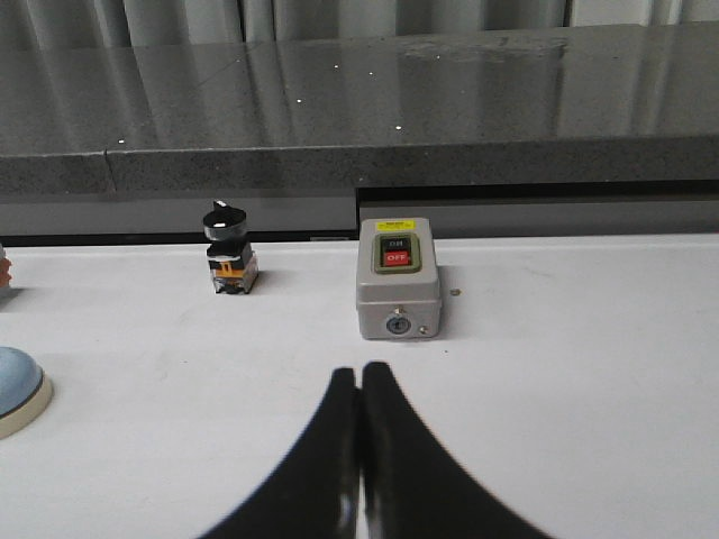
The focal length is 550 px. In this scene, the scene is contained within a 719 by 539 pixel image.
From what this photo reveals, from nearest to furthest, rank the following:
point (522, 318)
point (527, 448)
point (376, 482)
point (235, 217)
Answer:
1. point (376, 482)
2. point (527, 448)
3. point (522, 318)
4. point (235, 217)

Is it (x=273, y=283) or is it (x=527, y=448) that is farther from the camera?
(x=273, y=283)

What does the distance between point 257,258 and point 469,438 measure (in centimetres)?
26.8

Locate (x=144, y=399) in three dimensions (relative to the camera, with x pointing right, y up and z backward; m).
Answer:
(-0.137, -0.092, -0.360)

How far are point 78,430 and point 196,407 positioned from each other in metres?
0.070

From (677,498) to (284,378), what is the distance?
9.08 inches

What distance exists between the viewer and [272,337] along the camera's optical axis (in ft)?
1.340

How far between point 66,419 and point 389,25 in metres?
0.909

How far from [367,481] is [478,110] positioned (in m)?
0.506

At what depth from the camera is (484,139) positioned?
1.537 feet

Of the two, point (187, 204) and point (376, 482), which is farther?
point (187, 204)

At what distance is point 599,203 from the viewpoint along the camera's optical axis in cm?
50.7

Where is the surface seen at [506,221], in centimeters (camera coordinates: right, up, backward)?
(14.0, 3.2, -51.7)

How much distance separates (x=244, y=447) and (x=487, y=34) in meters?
0.849

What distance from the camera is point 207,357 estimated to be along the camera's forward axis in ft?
1.290

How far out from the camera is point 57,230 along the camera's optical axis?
1.822 feet

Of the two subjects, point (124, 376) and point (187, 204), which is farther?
point (187, 204)

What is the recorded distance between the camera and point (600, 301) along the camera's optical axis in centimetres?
42.4

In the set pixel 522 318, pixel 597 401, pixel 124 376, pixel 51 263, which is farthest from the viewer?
pixel 51 263

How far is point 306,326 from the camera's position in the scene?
16.47 inches

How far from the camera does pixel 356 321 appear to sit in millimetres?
420

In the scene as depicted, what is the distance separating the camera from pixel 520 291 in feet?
1.444

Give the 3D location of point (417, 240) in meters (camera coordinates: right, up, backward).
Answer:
(0.046, 0.012, -0.415)
